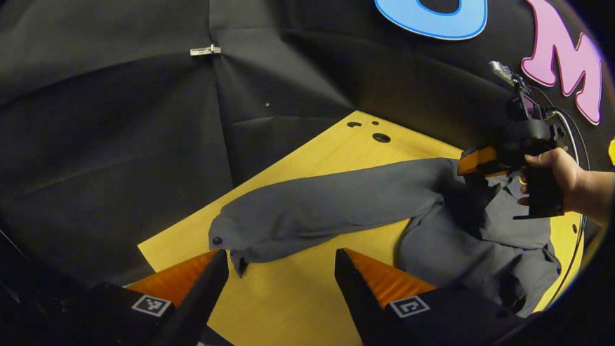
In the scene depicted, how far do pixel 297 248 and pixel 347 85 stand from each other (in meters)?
0.602

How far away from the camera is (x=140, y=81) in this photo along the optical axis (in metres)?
0.454

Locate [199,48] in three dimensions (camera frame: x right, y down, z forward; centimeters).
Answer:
(-32.4, -43.0, 53.1)

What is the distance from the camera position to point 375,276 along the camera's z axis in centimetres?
11.4

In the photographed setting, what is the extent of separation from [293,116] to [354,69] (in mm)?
292

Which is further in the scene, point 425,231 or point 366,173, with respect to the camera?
point 366,173

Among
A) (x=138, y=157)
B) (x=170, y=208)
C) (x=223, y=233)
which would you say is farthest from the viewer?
(x=170, y=208)

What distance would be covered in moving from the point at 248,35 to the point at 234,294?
770mm

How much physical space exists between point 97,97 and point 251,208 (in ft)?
1.822

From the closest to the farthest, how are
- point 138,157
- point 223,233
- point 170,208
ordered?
point 223,233, point 138,157, point 170,208

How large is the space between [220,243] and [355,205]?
0.241 meters

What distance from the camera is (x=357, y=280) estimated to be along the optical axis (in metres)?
0.113

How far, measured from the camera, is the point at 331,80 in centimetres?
69.8

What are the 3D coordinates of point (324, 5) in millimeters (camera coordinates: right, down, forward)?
(69, -545, 477)

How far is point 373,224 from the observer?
0.365 metres

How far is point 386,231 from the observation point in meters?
0.357

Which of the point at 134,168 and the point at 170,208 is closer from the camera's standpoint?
the point at 134,168

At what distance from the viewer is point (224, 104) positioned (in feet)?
2.249

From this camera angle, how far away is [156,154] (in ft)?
1.976

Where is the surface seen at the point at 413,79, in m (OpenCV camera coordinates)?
(0.307, -0.285, 0.529)

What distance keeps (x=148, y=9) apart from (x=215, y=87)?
0.384 metres

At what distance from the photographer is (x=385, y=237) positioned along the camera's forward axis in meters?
0.345

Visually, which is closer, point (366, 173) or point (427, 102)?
point (366, 173)
